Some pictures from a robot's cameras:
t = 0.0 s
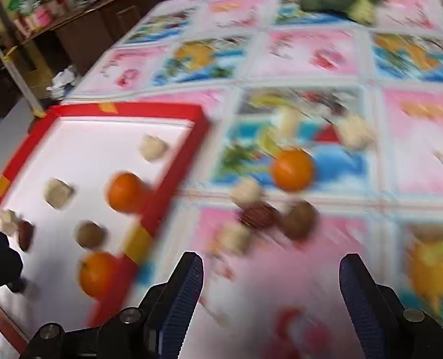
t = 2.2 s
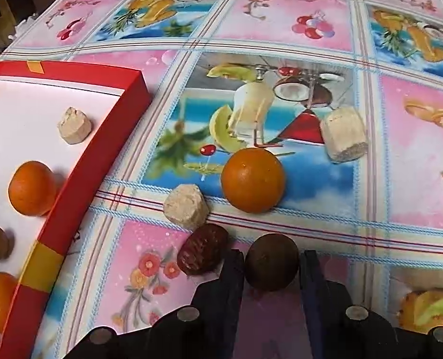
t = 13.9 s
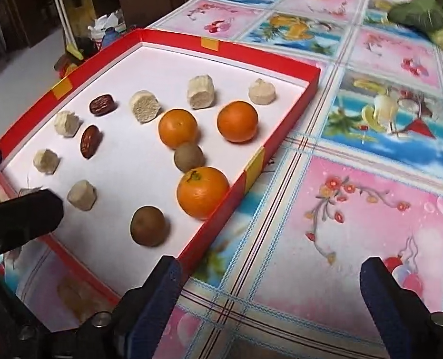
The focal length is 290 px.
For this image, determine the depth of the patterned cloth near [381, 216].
About 18.5 centimetres.
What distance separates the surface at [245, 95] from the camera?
It's 27.6 centimetres away.
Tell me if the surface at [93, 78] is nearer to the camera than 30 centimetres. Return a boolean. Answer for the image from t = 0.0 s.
False
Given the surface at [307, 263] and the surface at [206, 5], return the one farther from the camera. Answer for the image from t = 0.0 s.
The more distant is the surface at [206, 5].
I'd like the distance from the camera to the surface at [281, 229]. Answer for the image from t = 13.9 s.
The camera is 19.1 centimetres from the surface at [281, 229].
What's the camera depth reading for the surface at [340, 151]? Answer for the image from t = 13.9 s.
22.6 centimetres or so.
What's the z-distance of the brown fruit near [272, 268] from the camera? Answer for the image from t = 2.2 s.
Maybe 11.4 centimetres.
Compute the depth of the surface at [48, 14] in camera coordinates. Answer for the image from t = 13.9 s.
Around 279.0 centimetres.
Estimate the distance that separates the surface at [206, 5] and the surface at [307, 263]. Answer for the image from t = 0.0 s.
Approximately 52.5 centimetres.
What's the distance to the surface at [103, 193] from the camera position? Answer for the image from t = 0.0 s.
I'd estimate 26.1 centimetres.
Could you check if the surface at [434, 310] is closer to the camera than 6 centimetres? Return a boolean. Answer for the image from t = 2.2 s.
False
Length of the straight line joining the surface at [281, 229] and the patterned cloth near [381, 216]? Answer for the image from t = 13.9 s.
About 7.4 centimetres apart.
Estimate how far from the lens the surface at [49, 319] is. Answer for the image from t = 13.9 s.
Approximately 16.5 centimetres.
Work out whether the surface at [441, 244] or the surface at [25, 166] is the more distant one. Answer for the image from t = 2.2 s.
The surface at [25, 166] is further.
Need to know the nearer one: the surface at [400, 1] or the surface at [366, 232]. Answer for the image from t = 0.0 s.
the surface at [366, 232]
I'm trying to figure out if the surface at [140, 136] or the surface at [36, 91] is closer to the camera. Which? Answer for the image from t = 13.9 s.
The surface at [140, 136].
